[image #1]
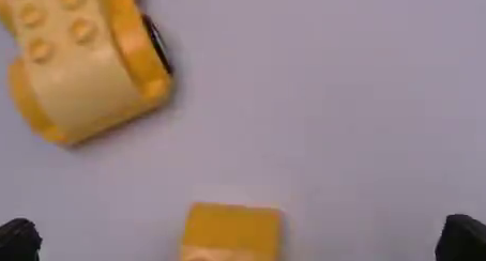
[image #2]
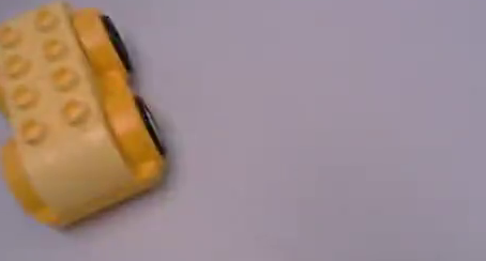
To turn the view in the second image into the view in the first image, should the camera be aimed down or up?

down

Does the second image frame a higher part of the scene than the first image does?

yes

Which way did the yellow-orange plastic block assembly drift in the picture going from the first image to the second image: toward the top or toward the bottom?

toward the bottom

